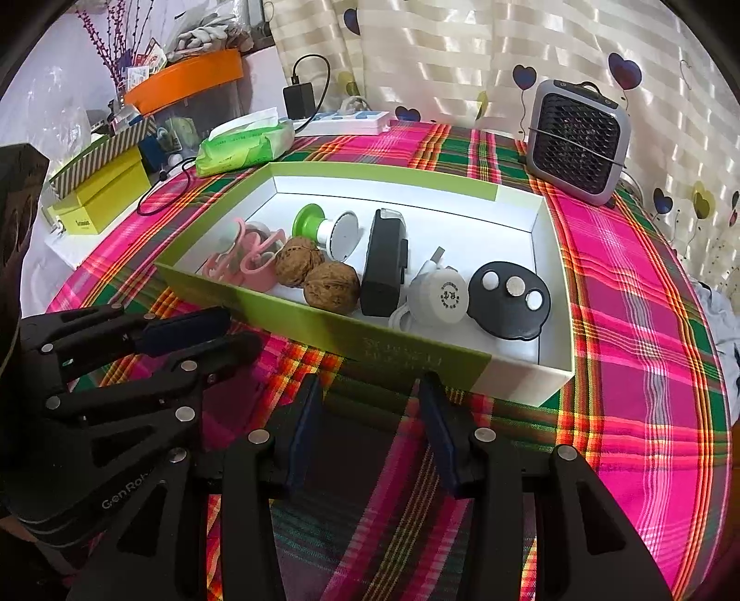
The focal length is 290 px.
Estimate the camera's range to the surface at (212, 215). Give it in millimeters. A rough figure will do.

About 192 millimeters

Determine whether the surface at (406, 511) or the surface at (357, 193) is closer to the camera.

The surface at (406, 511)

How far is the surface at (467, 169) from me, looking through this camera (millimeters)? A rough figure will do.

About 285 millimeters

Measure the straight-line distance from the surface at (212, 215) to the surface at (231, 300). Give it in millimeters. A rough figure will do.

About 101 millimeters

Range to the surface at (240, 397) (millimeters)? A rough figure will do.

About 131 millimeters

